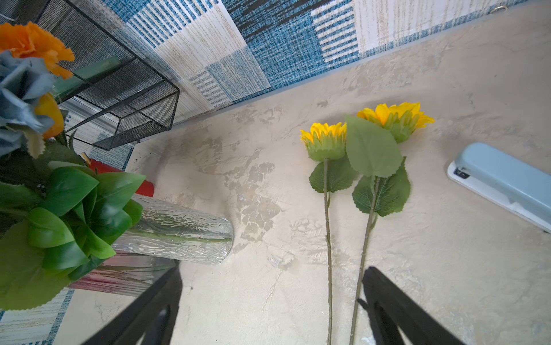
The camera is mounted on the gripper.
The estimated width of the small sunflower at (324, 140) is 6 cm.
